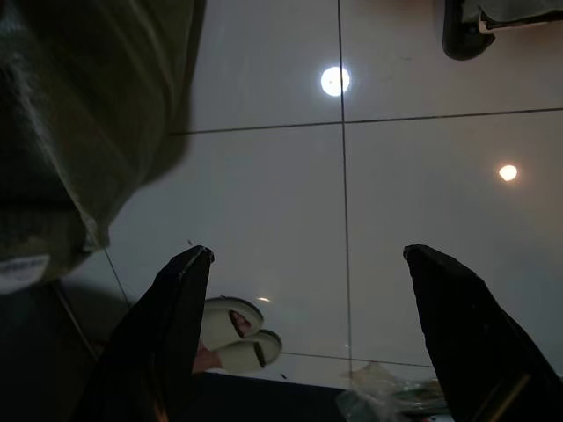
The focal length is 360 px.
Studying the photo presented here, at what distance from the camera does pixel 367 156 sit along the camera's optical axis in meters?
0.641

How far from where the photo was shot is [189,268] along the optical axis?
9.1 cm

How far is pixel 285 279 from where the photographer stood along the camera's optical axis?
837mm

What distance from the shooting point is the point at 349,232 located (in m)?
0.734

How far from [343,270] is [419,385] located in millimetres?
359

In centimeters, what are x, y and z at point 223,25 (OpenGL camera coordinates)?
(-9.6, 29.8, -57.8)

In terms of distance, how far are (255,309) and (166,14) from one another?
0.656m

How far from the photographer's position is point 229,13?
57.0cm

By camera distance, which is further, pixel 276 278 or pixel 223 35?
pixel 276 278

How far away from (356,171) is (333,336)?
0.436 meters

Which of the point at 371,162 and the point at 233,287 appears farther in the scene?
the point at 233,287

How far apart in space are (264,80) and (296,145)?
0.128 meters

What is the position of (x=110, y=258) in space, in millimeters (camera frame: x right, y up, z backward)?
(-445, -132, -916)

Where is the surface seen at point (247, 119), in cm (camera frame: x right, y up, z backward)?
(-6.6, 16.6, -66.5)

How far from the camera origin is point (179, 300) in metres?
0.081

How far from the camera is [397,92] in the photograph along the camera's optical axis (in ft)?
1.916

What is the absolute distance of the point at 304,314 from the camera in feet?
2.854

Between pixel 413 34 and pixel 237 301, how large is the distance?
665 millimetres

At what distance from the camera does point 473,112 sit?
56.6 centimetres

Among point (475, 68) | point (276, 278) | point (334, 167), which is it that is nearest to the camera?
point (475, 68)

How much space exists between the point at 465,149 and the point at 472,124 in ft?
0.143

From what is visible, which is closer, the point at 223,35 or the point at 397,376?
the point at 223,35

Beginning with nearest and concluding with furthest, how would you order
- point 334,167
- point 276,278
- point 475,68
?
1. point 475,68
2. point 334,167
3. point 276,278
